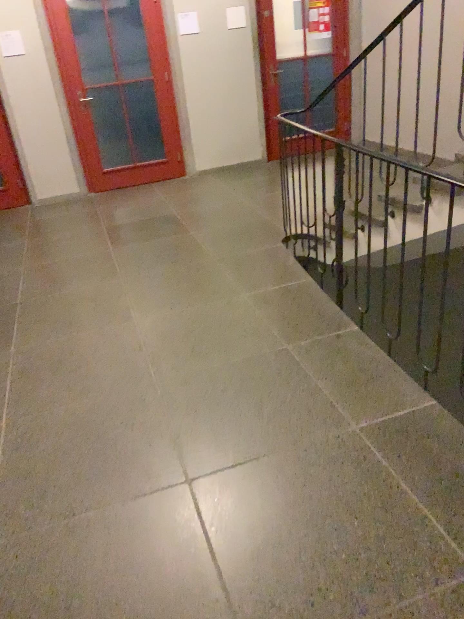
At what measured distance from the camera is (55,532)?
1.73 m

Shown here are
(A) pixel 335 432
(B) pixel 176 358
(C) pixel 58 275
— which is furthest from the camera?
(C) pixel 58 275

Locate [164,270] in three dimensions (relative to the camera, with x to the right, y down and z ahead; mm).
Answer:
(-475, -228, 3658)

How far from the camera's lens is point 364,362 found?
2410 millimetres

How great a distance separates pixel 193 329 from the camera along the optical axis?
9.41 feet

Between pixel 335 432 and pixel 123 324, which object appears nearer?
pixel 335 432

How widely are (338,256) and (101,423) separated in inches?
57.8

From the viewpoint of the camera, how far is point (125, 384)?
2473 millimetres

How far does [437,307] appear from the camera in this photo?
6.81 feet

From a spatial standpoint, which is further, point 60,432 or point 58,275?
point 58,275

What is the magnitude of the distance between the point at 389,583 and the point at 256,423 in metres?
0.81

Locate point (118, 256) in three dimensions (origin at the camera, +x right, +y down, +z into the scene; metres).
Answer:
(-0.88, -0.36, 4.02)

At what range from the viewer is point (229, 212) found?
4770 mm

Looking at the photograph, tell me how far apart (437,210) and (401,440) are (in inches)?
38.4

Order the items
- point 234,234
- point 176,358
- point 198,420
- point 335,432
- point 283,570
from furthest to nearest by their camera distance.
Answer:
1. point 234,234
2. point 176,358
3. point 198,420
4. point 335,432
5. point 283,570

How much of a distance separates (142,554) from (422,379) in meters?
1.32

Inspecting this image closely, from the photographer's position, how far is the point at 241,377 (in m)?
2.43

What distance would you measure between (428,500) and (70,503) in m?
1.24

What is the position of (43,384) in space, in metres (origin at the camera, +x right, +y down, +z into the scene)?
(-0.93, 0.41, 2.55)

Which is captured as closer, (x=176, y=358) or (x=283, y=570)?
(x=283, y=570)

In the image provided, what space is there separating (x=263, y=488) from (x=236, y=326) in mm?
1161

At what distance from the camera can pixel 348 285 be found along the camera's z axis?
9.02ft

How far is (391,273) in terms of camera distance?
232 cm
